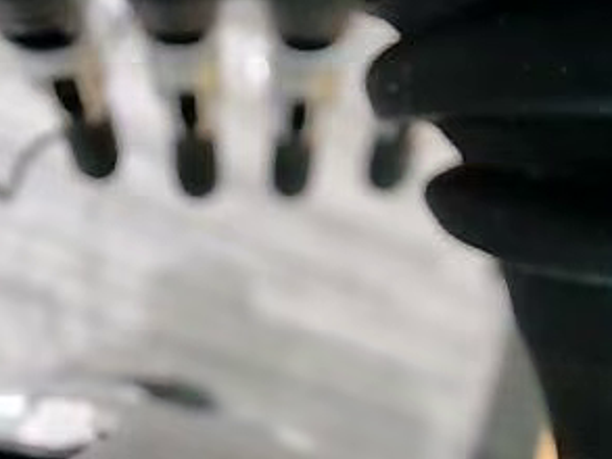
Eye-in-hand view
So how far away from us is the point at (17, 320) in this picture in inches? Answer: 21.4
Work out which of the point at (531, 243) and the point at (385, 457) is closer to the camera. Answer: point at (531, 243)
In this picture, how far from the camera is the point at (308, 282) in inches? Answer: 26.1
